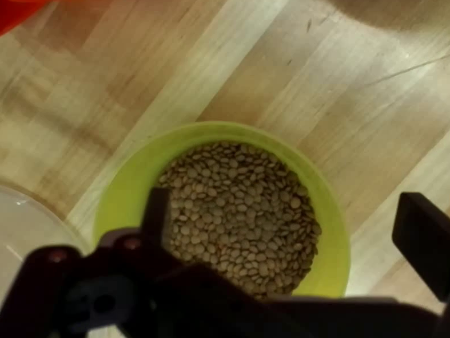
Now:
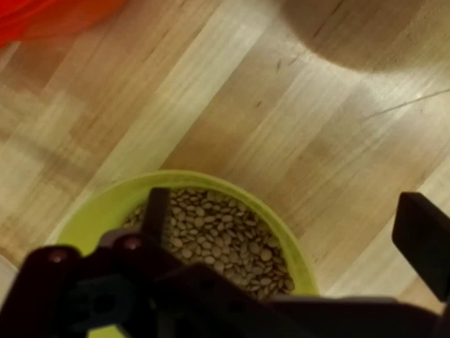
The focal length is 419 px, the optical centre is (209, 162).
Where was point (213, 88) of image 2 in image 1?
[245, 47]
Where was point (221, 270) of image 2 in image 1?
[253, 217]
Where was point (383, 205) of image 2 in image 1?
[403, 160]
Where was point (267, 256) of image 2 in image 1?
[296, 204]
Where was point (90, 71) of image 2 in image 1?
[126, 30]
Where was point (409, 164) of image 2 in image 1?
[431, 119]
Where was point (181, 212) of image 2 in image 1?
[215, 164]
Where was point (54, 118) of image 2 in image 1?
[92, 76]
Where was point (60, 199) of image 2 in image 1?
[98, 153]
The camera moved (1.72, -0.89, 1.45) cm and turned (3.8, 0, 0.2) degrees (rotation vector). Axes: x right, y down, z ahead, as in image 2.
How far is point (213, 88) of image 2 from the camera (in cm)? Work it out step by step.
Match in image 1: (245, 47)
Lens distortion: small
Corrected for the turn = (245, 47) rotated by (-3.8, 0, -0.2) degrees = (244, 76)
Parallax in x = 244 − 213 = 31 px
Pixels from centre = 244 − 209 = 35 px
Depth = (focal length × move right − pixels from centre × move ahead) ÷ parallax = (419 × 1.72 − 35 × 1.45) ÷ 31 = (720.68 − 50.75) ÷ 31 = 669.93 ÷ 31 = 21.6 cm
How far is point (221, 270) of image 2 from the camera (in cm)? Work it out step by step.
Match in image 1: (253, 217)
Lens distortion: small
Corrected for the turn = (253, 217) rotated by (-3.8, 0, -0.2) degrees = (254, 245)
Parallax in x = 254 − 221 = 33 px
Pixels from centre = 254 − 209 = 45 px
Depth = (focal length × move right − pixels from centre × move ahead) ÷ parallax = (419 × 1.72 − 45 × 1.45) ÷ 33 = (720.68 − 65.25) ÷ 33 = 655.43 ÷ 33 = 19.9 cm
